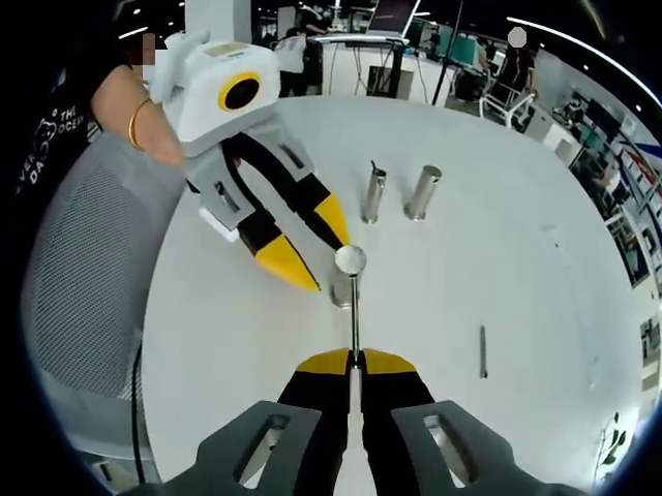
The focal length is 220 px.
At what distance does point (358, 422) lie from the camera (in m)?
0.13

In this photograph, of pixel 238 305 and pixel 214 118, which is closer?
pixel 214 118

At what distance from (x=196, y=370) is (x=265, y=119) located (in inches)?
8.58

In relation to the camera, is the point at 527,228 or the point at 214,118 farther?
the point at 527,228

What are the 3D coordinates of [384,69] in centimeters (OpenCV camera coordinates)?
(39.6, -182.8, 160.7)

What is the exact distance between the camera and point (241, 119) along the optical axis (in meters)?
0.11

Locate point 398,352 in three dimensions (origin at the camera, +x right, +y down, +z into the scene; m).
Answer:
(0.045, 0.084, 0.166)

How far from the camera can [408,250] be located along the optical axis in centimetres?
22.0

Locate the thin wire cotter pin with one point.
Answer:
[354,311]

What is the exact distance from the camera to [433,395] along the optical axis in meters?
0.15

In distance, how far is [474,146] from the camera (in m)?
0.37

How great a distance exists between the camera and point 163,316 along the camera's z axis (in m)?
0.16

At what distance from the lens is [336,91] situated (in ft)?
5.17

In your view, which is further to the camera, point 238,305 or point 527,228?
point 527,228

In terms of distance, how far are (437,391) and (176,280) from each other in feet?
0.90

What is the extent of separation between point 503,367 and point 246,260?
282 mm

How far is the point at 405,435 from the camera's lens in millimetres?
43

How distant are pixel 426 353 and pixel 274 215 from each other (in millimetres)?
208
